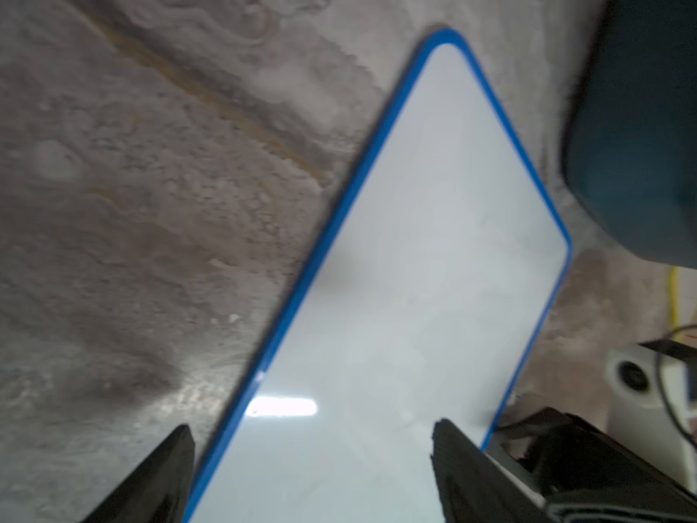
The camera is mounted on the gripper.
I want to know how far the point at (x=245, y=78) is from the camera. Approx. 10 cm.
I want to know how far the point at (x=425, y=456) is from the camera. Approx. 21 cm.
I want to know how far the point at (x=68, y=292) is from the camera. Approx. 8 cm.
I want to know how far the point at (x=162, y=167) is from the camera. Approx. 9 cm.
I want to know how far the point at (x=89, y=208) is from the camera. Approx. 8 cm.
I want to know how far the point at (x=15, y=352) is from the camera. Approx. 7 cm.
